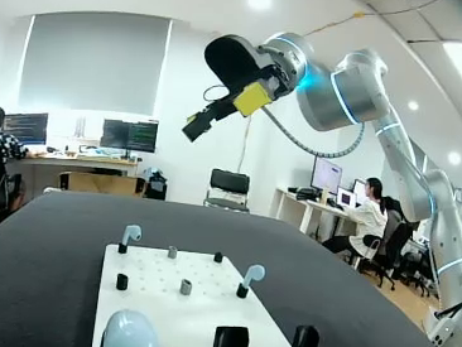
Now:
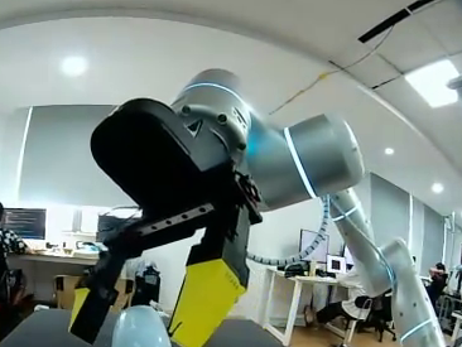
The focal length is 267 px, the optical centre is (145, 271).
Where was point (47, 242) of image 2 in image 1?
[48, 147]
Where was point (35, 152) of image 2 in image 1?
[38, 59]
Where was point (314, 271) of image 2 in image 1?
[326, 200]
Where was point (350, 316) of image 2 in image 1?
[356, 252]
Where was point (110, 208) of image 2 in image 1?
[116, 113]
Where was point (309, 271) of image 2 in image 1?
[321, 199]
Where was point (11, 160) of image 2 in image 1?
[12, 68]
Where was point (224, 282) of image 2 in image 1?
moved
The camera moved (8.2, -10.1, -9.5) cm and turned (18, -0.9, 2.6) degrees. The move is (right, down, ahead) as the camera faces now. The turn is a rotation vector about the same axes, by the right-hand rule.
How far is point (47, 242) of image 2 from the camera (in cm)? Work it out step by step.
In image 1: (48, 147)
Lens distortion: too large to triangulate
Depth by eye: about 266.4 cm
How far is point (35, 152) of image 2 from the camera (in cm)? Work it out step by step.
In image 1: (38, 59)
Lens distortion: too large to triangulate
Depth by eye: about 275.9 cm
